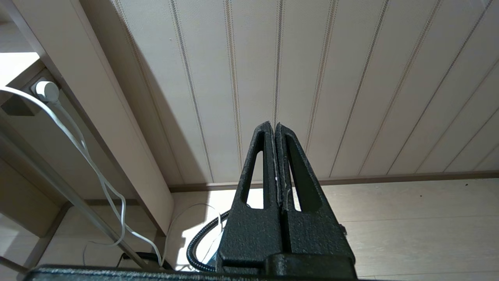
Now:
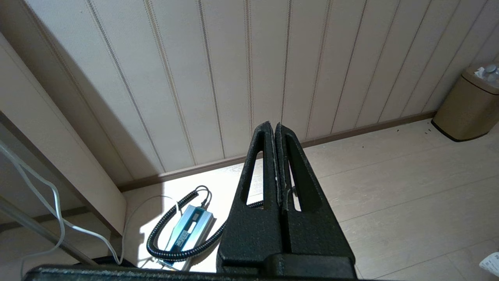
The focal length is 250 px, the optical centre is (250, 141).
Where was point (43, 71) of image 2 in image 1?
[128, 84]
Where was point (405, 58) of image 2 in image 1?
[494, 113]
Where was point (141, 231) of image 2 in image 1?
[183, 235]
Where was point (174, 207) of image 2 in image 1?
[216, 218]
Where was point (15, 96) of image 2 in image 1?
[104, 109]
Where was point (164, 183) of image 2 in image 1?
[210, 192]
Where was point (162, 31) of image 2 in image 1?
[239, 61]
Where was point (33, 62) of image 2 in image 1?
[121, 76]
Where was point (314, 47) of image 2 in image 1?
[389, 92]
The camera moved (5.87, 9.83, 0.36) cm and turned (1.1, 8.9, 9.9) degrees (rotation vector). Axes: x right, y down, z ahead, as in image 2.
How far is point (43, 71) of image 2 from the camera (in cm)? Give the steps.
In image 1: (128, 84)
Lens distortion: small
With the camera's turn undone = (128, 84) rotated by (-1.1, -8.9, -9.9) degrees = (68, 111)
Disparity in y = 111 − 71 = 40 px
Pixels from centre = 111 − 141 = -30 px
Depth = (focal length × move down − pixels from centre × move ahead) ÷ disparity = (250 × 9.83 − (-30) × 0.36) ÷ 40 = (2457.5 − (-10.8)) ÷ 40 = 2468.3 ÷ 40 = 61.7 cm
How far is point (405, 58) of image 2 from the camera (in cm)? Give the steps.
In image 1: (494, 113)
Lens distortion: small
With the camera's turn undone = (494, 113) rotated by (-1.1, -8.9, -9.9) degrees = (421, 88)
Disparity in y = 88 − 58 = 30 px
Pixels from centre = 88 − 141 = -53 px
Depth = (focal length × move down − pixels from centre × move ahead) ÷ disparity = (250 × 9.83 − (-53) × 0.36) ÷ 30 = (2457.5 − (-19.08)) ÷ 30 = 2476.58 ÷ 30 = 82.6 cm
